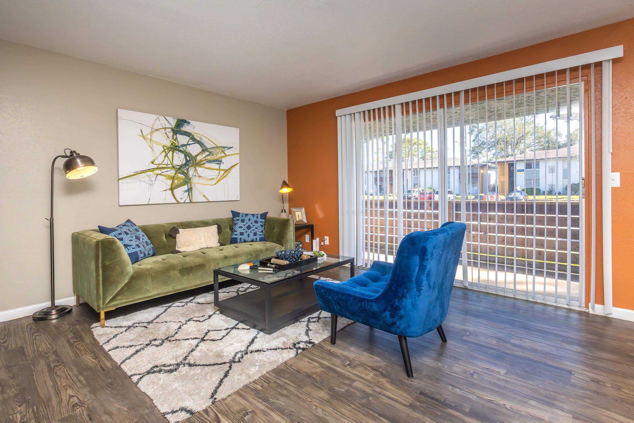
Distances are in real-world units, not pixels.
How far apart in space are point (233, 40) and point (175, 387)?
2.93 meters

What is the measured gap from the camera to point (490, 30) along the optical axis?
2.88m

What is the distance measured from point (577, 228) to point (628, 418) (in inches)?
75.7

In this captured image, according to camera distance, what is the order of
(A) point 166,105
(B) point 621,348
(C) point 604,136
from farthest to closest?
(A) point 166,105, (C) point 604,136, (B) point 621,348

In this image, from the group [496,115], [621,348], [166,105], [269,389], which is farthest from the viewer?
[166,105]

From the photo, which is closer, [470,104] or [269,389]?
[269,389]

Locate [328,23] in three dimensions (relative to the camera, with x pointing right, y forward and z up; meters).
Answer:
(0.11, 2.74, 1.68)

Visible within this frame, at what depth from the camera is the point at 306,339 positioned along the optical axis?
94.6 inches

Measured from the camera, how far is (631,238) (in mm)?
2756

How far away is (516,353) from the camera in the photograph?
218cm

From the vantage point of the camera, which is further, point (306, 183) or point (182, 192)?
point (306, 183)

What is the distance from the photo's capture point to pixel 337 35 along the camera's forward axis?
115 inches

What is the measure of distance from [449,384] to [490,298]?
6.07ft

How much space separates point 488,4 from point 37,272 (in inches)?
191

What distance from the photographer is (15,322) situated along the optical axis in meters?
2.85

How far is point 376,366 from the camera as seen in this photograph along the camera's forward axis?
203 cm

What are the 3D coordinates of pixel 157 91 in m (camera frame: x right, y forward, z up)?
(-2.06, 3.95, 1.55)

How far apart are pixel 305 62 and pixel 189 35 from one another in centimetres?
125

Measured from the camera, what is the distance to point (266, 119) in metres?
5.28

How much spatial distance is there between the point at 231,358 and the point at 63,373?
107 centimetres

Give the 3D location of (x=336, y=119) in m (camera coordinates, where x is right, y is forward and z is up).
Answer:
(0.32, 4.84, 1.45)

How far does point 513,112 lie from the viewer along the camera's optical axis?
10.7 ft

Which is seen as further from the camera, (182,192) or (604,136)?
(182,192)
